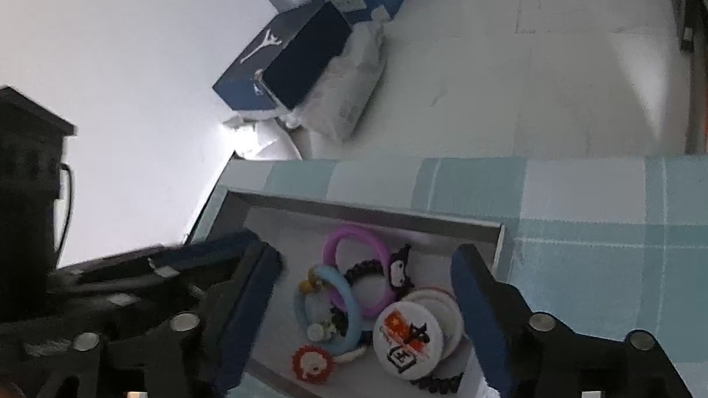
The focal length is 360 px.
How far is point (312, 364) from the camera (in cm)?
17.1
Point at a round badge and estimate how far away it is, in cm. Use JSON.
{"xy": [408, 334], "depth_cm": 16.3}
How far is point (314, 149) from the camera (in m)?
0.98
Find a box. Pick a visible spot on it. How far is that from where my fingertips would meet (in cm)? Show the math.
Where the fingertips would meet: pixel (367, 255), depth ≈ 12.9 cm
Box: pixel (278, 67), depth ≈ 83.6 cm
Ahead = object depth − fingertip depth = 83.6 − 12.9 = 70.7 cm
Right of the fingertips ≈ -20.7 cm
Down from the fingertips ≈ -24.7 cm
Distance = √(ahead² + right² + down²) = √(70.7² + (-20.7)² + (-24.7)²) = 77.7 cm
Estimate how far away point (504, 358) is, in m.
0.07
